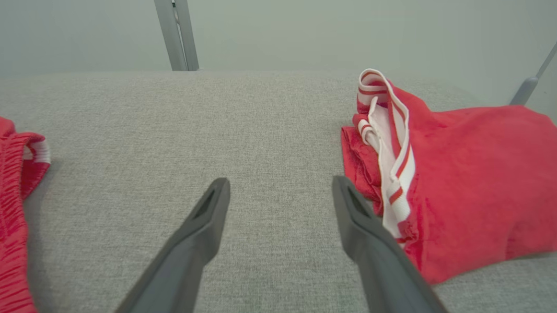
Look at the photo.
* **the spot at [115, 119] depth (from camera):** 0.26 metres
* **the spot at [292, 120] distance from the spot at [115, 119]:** 0.18 metres
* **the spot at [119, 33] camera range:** 0.63 metres
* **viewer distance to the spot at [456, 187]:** 0.17 metres
